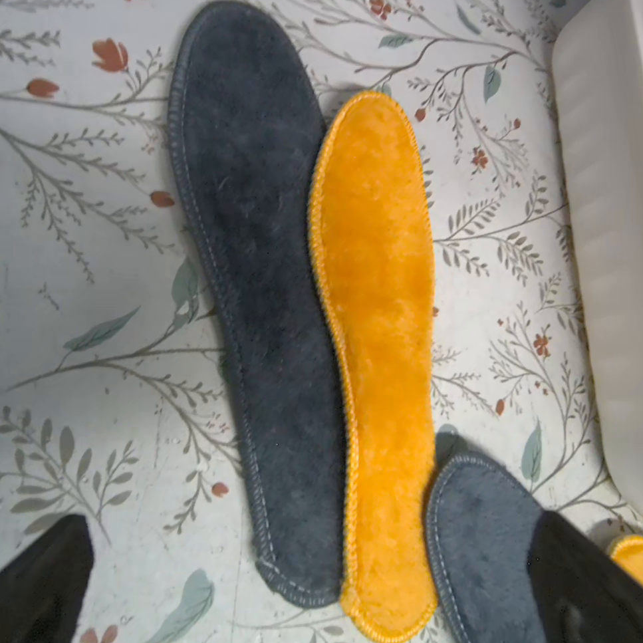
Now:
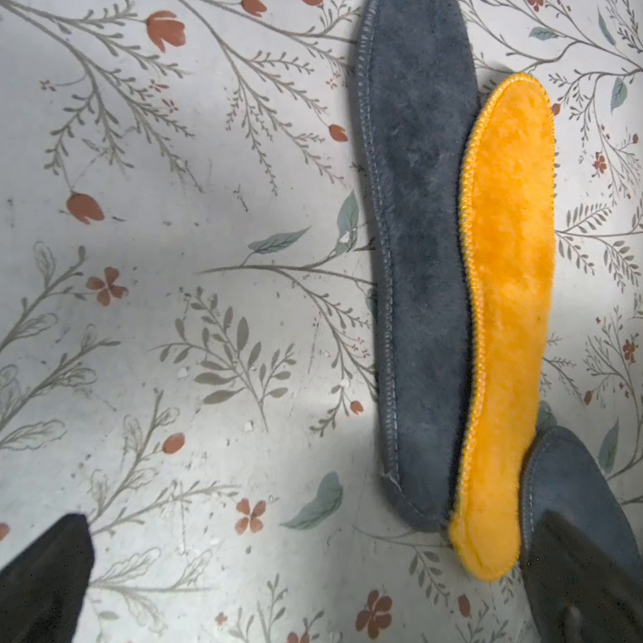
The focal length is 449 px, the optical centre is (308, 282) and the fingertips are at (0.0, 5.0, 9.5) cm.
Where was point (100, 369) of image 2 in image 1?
out of view
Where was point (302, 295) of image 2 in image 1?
[137, 384]
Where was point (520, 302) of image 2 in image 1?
[393, 331]
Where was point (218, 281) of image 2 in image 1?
[29, 394]
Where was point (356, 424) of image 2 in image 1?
[221, 508]
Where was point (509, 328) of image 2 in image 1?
[381, 363]
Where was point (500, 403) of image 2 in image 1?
[381, 448]
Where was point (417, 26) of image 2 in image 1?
[238, 69]
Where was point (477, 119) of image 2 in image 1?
[321, 149]
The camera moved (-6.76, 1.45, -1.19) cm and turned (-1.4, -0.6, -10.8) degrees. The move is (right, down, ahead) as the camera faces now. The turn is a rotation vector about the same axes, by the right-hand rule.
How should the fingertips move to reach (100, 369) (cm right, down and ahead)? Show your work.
Same point in image 1: out of view, so can't triangulate
Depth by eye ≈ 15.0 cm
Right of the camera ≈ -7.0 cm
Down from the camera ≈ 2.7 cm
Offset = (right, down, depth) - fingertips = (-7.0, 2.7, 15.0) - (0.0, 5.0, 9.5) = (-7.0, -2.3, 5.5) cm
Between the fingers? no
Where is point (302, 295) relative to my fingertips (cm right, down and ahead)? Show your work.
Same point in image 1: (137, 384)
Lens distortion: small
Corrected for the turn = (137, 384) rotated by (1.4, 0.6, 10.8) degrees = (128, 339)
Disparity in x = 128 - 302 = -174 px
Pixels from centre = 128 - 308 = -180 px
Depth = (focal length · move right - pixels from centre · move ahead) / disparity = (449 · (-6.76) - (-180) · (-1.19)) / (-174) = (-3035.24 - 214.2) / (-174) = -3249.44 / (-174) = 18.7 cm
Right of the camera = (x - centre x) · depth / focal length = (302 - 308) · 18.7 / 449 = -0.2 cm
Down from the camera = (y - centre y) · depth / focal length = (295 - 282) · 18.7 / 449 = 0.5 cm
Offset = (right, down, depth) - fingertips = (-0.2, 0.5, 18.7) - (0.0, 5.0, 9.5) = (-0.2, -4.5, 9.2) cm
Between the fingers? no
